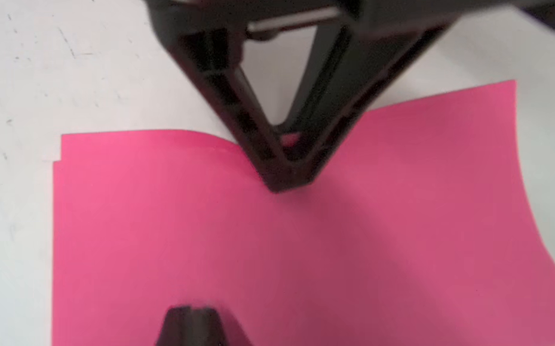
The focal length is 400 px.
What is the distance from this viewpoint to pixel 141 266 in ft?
0.35

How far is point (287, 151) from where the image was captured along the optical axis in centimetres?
11.7

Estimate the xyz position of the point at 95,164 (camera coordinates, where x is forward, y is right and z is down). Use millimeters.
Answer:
(117, -56, -2)

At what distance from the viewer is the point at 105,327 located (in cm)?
9.9

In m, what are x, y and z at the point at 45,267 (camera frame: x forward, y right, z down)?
(0.100, -0.061, 0.023)

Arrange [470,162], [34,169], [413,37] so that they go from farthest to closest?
[470,162] → [34,169] → [413,37]

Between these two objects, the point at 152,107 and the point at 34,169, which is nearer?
the point at 34,169

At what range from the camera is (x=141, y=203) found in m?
0.12

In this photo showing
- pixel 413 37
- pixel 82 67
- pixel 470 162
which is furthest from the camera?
pixel 470 162

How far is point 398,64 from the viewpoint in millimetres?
97

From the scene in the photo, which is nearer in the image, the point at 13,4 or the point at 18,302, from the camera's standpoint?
the point at 18,302

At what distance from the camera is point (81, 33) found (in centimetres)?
14.0

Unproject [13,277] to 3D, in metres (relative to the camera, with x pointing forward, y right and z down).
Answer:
(0.096, -0.067, 0.025)

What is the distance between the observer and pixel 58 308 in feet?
0.32

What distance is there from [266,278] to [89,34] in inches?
4.16

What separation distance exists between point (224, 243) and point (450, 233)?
0.07 metres

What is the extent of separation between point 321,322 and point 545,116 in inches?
5.48

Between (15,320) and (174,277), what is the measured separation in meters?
0.04

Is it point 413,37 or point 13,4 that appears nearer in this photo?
point 413,37

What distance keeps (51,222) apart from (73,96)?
0.141ft

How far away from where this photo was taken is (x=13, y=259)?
0.320ft

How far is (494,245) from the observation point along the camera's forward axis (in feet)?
0.49

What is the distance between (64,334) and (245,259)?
0.05 meters
